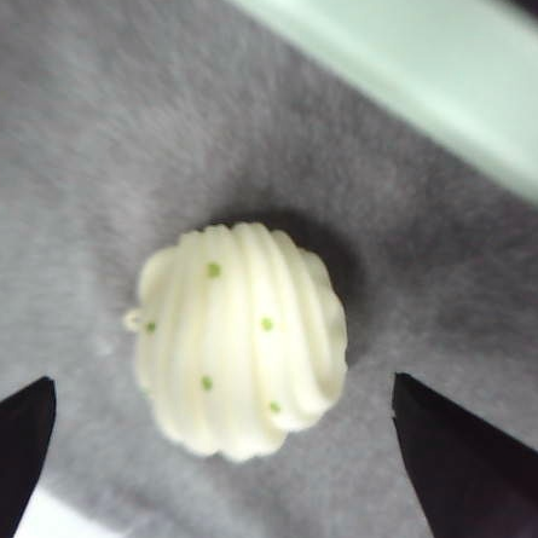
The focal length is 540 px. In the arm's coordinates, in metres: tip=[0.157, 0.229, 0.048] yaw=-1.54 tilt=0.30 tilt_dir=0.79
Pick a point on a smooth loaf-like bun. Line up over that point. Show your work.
Smooth loaf-like bun: pixel (238, 322)
Spot straight below the gripper: (226, 394)
Gap right in the picture ≈ 0.003 m
Gap up in the picture ≈ 0.018 m
Picture right, in the arm's axes = (cos(yaw), sin(yaw)) = (cos(-1.54), sin(-1.54)) = (0.031, -1.000)
Picture up, in the arm's axes = (-sin(yaw), cos(yaw)) = (1.000, 0.031)
Move = gap right × picture right + gap up × picture up = 0.003 × (0.031, -1.000) + 0.018 × (1.000, 0.031) = (0.018, -0.002) m
Goal = tip + move = (0.157, 0.229) + (0.018, -0.002) = (0.175, 0.227) m
Distance to move = √(0.018² + (-0.002)²) = 0.018 m
Already lined up (within 0.02 m)? 0.018 < 0.02, so yes
